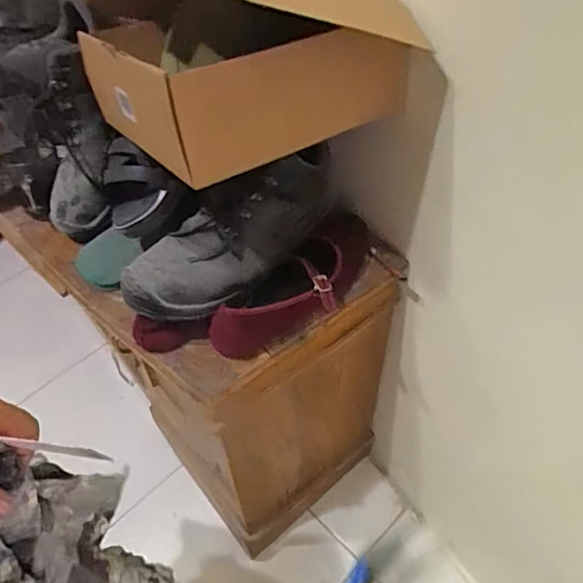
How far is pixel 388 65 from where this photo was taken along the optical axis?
458 mm

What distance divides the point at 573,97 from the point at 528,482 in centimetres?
49.8

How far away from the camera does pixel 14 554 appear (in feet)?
1.344

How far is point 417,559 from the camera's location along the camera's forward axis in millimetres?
920

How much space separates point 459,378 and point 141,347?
0.438m

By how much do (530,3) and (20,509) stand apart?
820 mm

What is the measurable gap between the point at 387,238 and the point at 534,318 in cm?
21.4

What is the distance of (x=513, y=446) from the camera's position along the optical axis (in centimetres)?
71.6

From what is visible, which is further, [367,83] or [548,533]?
[548,533]

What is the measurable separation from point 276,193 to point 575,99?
1.002 feet

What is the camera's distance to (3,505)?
0.348 metres

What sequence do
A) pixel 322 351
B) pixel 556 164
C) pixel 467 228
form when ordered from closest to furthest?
1. pixel 556 164
2. pixel 467 228
3. pixel 322 351

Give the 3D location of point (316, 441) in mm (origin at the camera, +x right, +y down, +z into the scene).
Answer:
(40, 240, 834)

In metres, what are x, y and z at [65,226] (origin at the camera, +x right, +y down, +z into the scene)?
(-0.288, -0.082, 0.663)

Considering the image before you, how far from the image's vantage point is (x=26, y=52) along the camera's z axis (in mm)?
567

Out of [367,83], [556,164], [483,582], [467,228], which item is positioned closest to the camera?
[367,83]

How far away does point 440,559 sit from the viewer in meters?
0.901

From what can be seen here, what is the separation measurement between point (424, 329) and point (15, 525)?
20.98 inches

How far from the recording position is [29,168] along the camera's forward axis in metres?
0.660

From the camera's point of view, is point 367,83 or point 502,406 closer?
point 367,83

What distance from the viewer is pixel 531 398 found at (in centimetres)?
67.6

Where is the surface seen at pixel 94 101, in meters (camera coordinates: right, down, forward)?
(-0.228, -0.220, 0.603)
